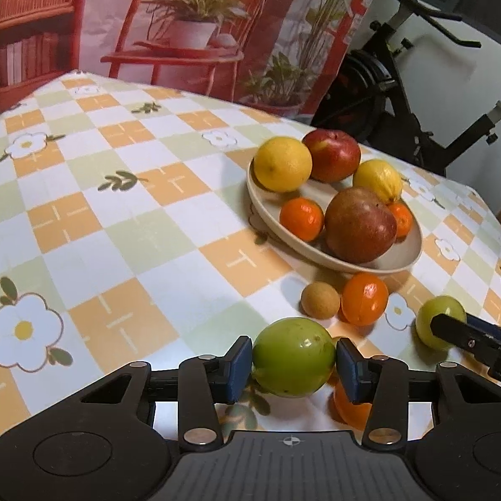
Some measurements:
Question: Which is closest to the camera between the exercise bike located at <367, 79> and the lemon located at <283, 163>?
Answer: lemon

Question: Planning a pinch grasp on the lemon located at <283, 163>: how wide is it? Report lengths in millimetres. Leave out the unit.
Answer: 56

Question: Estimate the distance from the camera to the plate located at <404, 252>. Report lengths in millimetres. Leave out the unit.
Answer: 309

